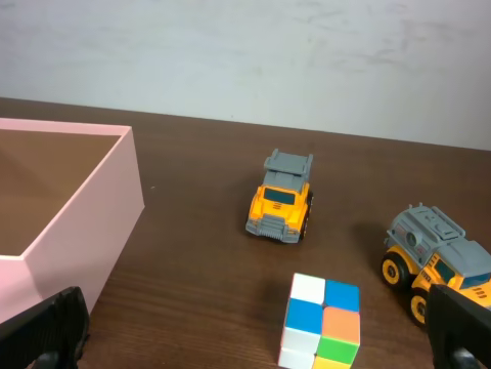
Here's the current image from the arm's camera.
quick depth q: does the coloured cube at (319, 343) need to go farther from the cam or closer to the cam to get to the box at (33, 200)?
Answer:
farther
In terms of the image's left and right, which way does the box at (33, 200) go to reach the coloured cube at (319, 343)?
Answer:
right
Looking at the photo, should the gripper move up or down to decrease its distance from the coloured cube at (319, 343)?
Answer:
down
